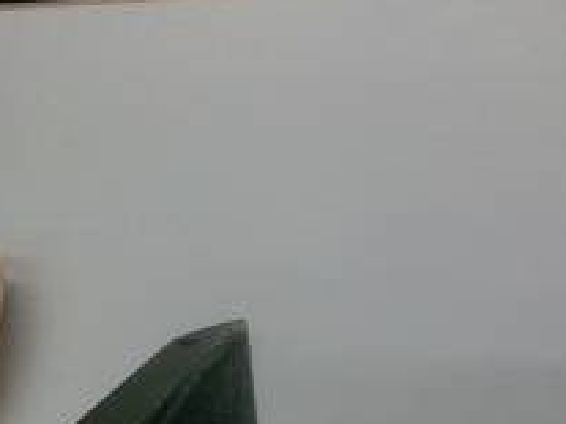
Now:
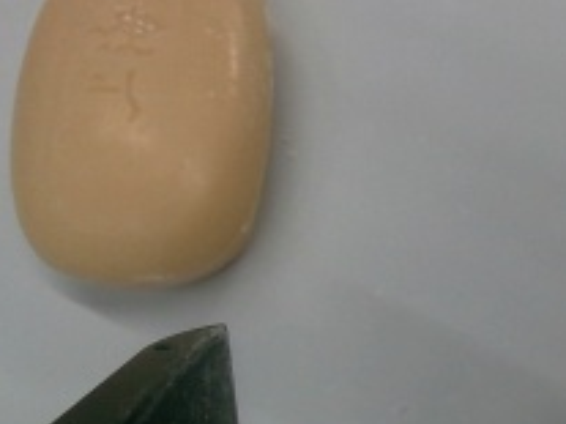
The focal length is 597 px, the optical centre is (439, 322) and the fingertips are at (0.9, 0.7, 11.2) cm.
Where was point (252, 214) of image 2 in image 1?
out of view
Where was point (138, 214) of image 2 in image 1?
out of view
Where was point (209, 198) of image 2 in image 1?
out of view
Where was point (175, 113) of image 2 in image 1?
out of view
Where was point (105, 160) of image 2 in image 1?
out of view
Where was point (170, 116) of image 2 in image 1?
out of view
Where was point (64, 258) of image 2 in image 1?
out of view
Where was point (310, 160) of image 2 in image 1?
[44, 356]
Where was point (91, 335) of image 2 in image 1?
out of view
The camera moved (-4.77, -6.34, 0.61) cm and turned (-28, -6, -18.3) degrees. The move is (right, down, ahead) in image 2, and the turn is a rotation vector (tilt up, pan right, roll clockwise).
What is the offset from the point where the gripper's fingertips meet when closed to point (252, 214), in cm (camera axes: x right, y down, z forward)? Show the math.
In image 1: out of view, so can't triangulate
Depth by eye ≈ 13.4 cm
Right of the camera = (x - centre x) · depth / focal length = (252 - 439) · 13.4 / 597 = -4.2 cm
Down from the camera = (y - centre y) · depth / focal length = (214 - 322) · 13.4 / 597 = -2.4 cm
Offset = (right, down, depth) - fingertips = (-4.2, -2.4, 13.4) - (0.9, 0.7, 11.2) = (-5.1, -3.1, 2.2) cm
Would closing now pinch that exact spot? no
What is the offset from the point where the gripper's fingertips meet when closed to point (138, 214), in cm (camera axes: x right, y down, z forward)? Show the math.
In image 1: out of view, so can't triangulate
Depth by eye ≈ 12.3 cm
Right of the camera = (x - centre x) · depth / focal length = (138 - 439) · 12.3 / 597 = -6.2 cm
Down from the camera = (y - centre y) · depth / focal length = (214 - 322) · 12.3 / 597 = -2.2 cm
Offset = (right, down, depth) - fingertips = (-6.2, -2.2, 12.3) - (0.9, 0.7, 11.2) = (-7.1, -2.9, 1.1) cm
Would closing now pinch that exact spot? no
